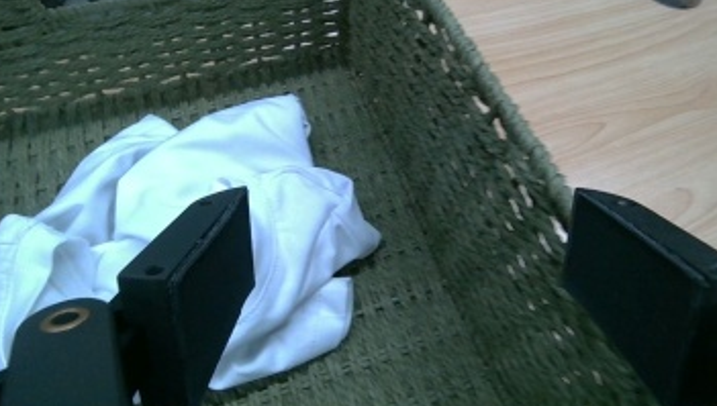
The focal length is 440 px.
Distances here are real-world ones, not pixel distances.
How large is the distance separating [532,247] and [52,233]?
18.2cm

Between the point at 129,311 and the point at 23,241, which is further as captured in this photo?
the point at 23,241

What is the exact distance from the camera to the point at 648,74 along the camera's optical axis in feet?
1.03

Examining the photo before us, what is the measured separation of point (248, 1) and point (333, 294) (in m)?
0.18

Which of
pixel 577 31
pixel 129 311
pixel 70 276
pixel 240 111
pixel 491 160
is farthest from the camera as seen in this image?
pixel 577 31

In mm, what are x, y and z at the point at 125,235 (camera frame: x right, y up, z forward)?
(-103, -14, 199)

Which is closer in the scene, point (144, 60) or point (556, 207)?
point (556, 207)

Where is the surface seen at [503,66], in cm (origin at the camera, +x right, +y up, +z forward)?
(10.5, 9.9, 31.6)

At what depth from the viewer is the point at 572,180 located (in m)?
0.27

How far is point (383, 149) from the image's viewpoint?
10.76 inches

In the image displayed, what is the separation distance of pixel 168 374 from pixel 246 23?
0.839 feet

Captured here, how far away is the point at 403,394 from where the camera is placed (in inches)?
8.11

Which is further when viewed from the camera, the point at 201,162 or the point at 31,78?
the point at 31,78

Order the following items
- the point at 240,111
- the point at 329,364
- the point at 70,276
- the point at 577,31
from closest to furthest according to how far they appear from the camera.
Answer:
the point at 70,276, the point at 329,364, the point at 240,111, the point at 577,31

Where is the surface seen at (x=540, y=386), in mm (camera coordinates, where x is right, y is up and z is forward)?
(70, -70, 169)

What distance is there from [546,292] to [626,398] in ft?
0.14

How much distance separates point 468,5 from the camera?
349 millimetres

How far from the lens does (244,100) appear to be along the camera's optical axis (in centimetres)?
29.1

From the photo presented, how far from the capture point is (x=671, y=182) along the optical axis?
268 millimetres

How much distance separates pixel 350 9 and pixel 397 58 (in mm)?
77

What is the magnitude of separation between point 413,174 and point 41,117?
0.789 feet

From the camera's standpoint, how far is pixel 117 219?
0.665ft

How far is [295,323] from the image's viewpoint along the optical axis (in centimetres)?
20.4
